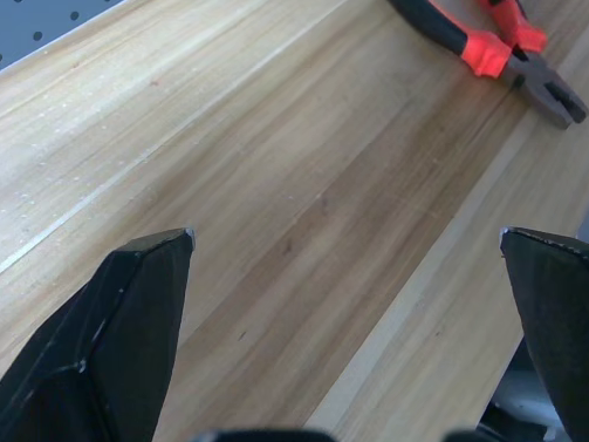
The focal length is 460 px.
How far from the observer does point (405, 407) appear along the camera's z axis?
194 mm

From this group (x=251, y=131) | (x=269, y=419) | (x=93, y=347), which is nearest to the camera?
(x=93, y=347)

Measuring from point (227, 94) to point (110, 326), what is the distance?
20.4 cm

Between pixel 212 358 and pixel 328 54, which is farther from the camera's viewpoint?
pixel 328 54

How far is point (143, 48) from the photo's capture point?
0.855 feet

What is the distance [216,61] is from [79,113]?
3.10 inches

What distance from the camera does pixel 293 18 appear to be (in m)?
0.28

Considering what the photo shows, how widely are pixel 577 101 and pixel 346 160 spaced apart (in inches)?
5.83

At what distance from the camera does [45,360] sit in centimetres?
6.2

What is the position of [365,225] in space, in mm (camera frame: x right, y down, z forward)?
(35, 2, 227)

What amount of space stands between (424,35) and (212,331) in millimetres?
222

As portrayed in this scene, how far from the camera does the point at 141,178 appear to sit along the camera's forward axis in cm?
22.5

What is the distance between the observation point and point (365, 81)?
266mm

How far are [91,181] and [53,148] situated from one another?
28 mm

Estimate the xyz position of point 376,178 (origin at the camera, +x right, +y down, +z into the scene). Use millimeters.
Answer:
(43, -22, 239)

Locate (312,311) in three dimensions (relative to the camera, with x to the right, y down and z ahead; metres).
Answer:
(0.008, 0.040, 0.207)

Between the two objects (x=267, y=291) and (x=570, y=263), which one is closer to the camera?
(x=570, y=263)

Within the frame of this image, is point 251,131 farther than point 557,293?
Yes

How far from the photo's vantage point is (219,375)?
0.19 m

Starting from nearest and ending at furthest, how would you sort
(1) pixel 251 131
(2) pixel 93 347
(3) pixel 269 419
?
1. (2) pixel 93 347
2. (3) pixel 269 419
3. (1) pixel 251 131

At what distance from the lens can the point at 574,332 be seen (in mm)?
76

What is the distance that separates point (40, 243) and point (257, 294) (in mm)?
97

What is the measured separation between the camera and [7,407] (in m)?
0.06
